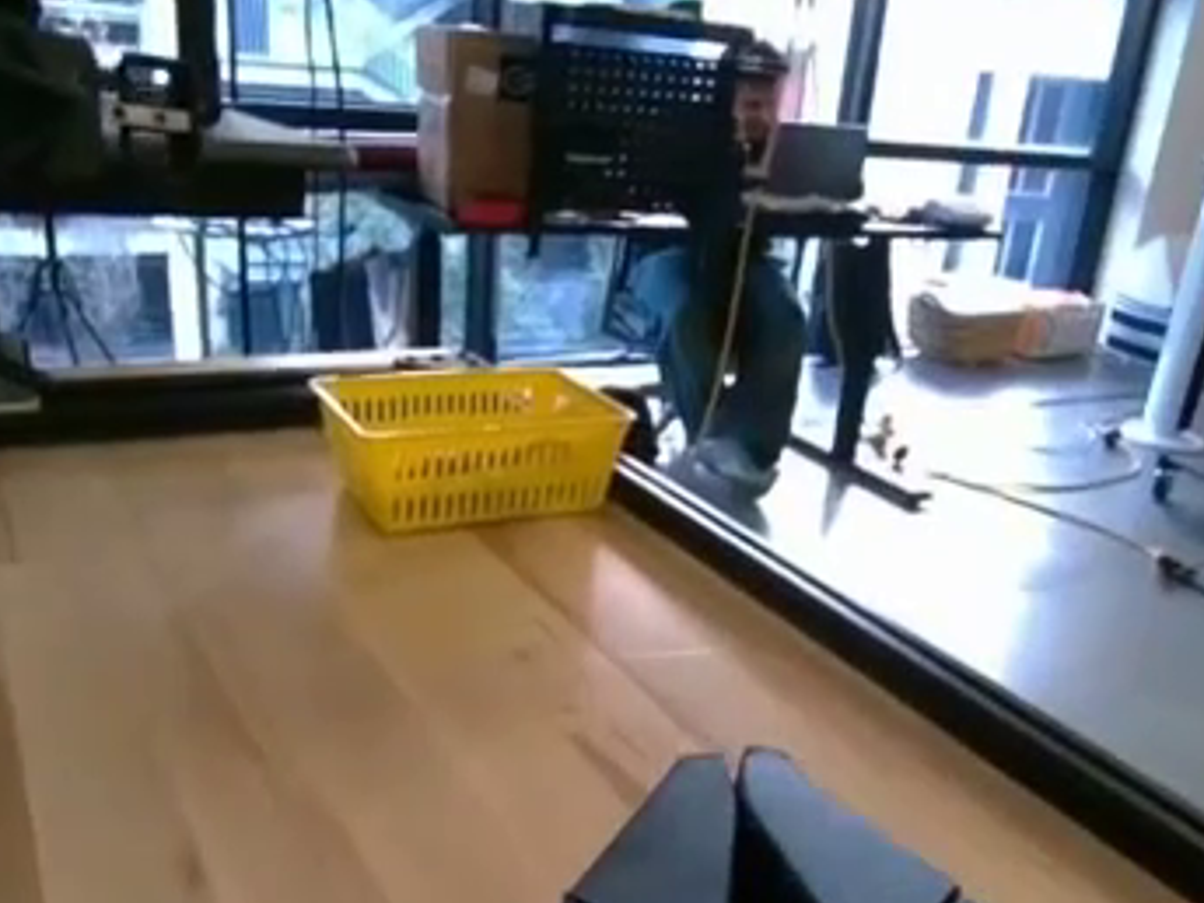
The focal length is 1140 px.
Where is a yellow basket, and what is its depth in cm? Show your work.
Pixel: (484, 446)
Edge pixels: (338, 456), (621, 441)
Size in pixels = √((621 − 338)² + (456 − 441)²) = 283 px
True size ≈ 15.0 cm
Distance from the camera = focal length × true size ÷ size in pixels = 1140 × 15.0 ÷ 283 = 60.4 cm
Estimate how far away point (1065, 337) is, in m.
5.014
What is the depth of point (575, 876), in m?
0.353
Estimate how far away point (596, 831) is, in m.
0.375
